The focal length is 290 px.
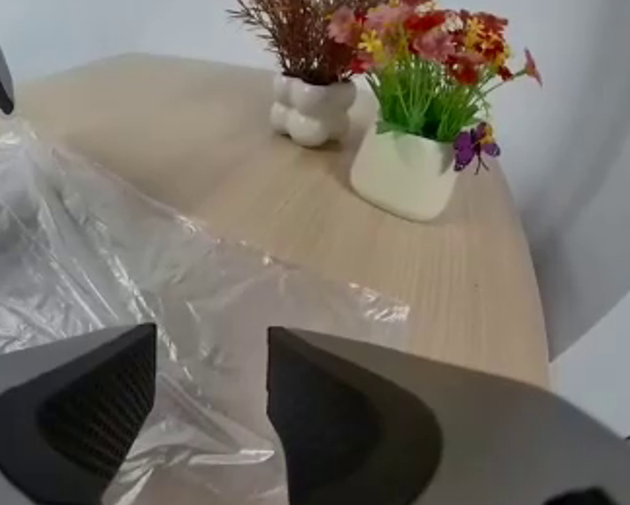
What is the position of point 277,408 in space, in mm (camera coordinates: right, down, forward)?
(-11, 55, 103)

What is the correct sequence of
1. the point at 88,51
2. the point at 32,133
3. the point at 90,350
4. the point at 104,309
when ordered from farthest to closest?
the point at 88,51, the point at 32,133, the point at 104,309, the point at 90,350

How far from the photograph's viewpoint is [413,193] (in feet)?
0.90

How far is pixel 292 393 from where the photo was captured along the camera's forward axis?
95mm

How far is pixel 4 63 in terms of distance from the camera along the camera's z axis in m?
0.16

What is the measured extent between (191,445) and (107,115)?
1.494 feet

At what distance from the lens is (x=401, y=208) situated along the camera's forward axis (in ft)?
0.94

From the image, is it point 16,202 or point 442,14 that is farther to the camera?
point 16,202

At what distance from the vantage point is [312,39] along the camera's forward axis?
26.9cm

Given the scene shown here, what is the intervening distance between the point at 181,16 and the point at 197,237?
728 mm

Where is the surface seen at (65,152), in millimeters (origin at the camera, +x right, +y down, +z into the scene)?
(-303, -113, 261)

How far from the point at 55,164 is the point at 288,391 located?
354mm

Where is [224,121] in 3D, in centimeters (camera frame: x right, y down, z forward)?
(-12.4, -18.8, 38.1)

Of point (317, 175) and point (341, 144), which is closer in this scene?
point (317, 175)

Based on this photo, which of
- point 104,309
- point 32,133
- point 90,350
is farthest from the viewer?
point 32,133

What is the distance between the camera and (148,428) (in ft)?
0.43

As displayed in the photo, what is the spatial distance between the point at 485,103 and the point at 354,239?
162 millimetres

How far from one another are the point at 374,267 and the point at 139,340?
0.19 m

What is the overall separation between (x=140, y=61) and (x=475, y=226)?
0.83 meters

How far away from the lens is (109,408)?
6.5 cm

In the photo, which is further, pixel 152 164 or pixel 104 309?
pixel 152 164

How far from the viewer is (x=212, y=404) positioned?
0.487 ft

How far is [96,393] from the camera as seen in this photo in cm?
5.9
